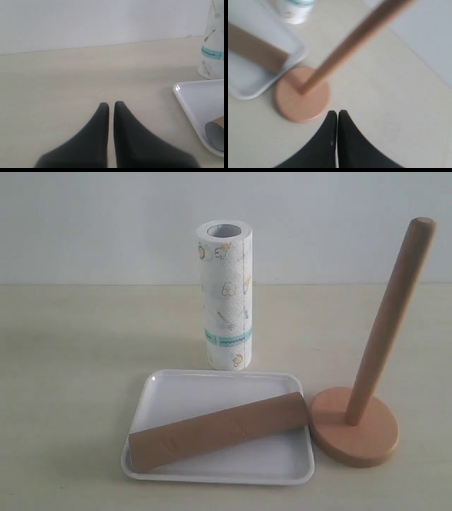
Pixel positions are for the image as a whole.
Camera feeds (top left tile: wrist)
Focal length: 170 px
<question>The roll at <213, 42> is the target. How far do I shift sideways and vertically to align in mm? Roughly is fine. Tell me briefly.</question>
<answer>It needs 232 mm right and 4 mm up.</answer>
